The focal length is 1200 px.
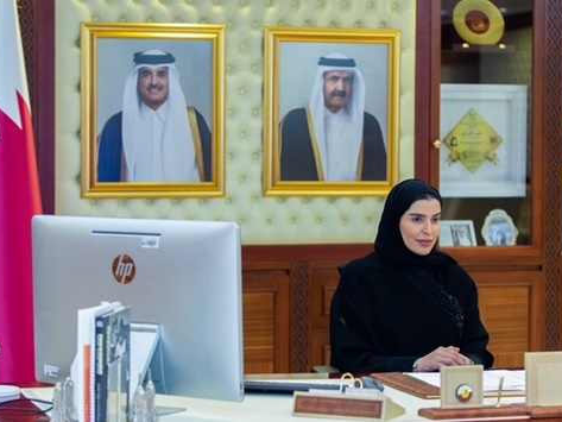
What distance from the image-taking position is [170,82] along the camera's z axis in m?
4.73

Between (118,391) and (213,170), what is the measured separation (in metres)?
2.51

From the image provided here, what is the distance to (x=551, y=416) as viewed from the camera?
103 inches

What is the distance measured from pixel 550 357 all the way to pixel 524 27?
2718 mm

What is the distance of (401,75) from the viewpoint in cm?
491

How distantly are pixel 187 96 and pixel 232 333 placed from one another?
2.39m

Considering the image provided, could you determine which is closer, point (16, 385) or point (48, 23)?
point (16, 385)

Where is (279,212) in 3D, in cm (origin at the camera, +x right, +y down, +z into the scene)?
(0, 0, 483)

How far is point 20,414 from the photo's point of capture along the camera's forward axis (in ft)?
8.80

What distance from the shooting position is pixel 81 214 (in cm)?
464

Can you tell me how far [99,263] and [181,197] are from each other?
7.20 feet

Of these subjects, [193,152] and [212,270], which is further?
[193,152]

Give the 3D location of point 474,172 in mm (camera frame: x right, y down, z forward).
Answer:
(823, -162, 5076)

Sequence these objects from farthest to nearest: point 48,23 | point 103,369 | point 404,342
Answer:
point 48,23 → point 404,342 → point 103,369

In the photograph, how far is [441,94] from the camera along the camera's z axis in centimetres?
499

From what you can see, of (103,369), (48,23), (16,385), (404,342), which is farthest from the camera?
(48,23)

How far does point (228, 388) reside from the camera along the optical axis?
251cm

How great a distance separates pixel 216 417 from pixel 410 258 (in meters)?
1.42

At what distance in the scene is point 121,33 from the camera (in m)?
4.64

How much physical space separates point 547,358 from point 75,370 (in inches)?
39.8

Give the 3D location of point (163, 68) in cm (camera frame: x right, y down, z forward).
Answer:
(-46, -56, 471)

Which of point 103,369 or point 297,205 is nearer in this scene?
point 103,369

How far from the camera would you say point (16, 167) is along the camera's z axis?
13.9 feet
